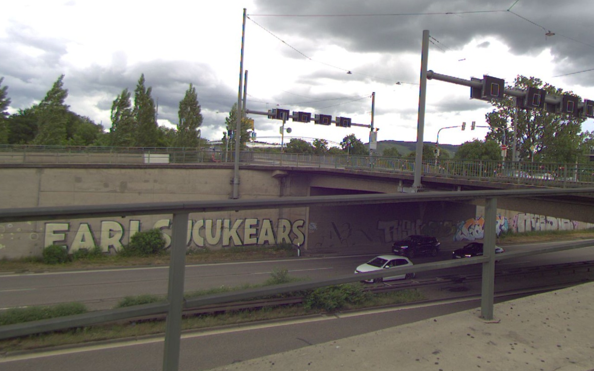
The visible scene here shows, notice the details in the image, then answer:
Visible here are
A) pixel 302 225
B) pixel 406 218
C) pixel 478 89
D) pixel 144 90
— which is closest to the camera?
pixel 478 89

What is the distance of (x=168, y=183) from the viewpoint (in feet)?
110

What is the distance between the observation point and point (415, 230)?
147 ft

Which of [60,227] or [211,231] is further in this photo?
[211,231]

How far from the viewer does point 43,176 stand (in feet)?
97.5

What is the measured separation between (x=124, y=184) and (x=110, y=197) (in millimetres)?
1173

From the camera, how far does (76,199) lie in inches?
1206

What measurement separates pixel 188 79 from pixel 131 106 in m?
7.98

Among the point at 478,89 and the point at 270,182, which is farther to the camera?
the point at 270,182

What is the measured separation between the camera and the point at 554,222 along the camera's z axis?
59.2 meters

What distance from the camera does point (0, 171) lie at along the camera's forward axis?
28.6m

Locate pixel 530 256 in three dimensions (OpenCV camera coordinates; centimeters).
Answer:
(1992, 578, 3847)

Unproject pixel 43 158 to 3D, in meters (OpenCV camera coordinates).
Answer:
(-19.24, -2.02, 35.23)

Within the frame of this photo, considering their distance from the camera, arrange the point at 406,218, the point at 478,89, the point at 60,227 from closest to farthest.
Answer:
the point at 478,89
the point at 60,227
the point at 406,218

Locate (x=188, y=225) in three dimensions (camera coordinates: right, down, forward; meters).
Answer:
(-7.99, 2.83, 34.23)

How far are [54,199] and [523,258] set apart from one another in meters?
35.4

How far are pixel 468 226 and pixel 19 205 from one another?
41220 mm

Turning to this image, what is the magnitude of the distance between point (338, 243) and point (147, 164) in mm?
17392

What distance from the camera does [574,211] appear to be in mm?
19012

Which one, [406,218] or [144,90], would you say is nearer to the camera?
[406,218]

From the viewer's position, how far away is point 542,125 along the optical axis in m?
76.9

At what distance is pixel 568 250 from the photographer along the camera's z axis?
4298cm

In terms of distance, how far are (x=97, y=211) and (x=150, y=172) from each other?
4.23m
